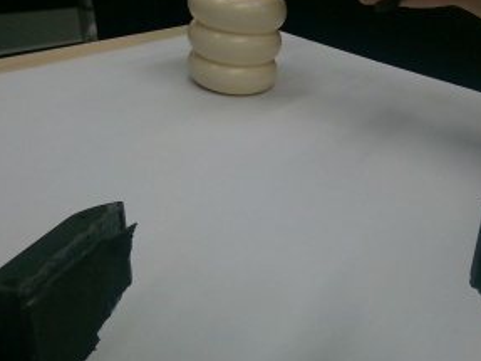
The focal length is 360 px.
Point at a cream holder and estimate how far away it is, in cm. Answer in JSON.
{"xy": [240, 17], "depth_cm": 34.4}
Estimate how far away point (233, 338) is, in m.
0.174
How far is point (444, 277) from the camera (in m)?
0.226
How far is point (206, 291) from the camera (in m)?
0.194
